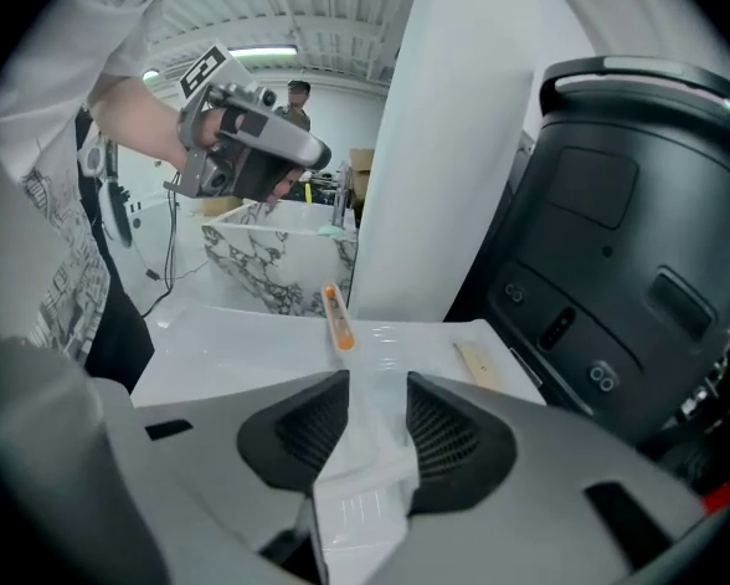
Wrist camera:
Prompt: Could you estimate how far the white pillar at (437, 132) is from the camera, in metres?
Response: 0.229 meters

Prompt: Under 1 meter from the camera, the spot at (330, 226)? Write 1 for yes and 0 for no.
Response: 1

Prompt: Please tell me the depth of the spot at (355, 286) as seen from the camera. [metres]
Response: 0.475 meters

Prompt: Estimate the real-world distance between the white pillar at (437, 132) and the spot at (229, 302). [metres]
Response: 0.738 meters

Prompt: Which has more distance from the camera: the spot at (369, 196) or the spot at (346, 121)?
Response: the spot at (346, 121)

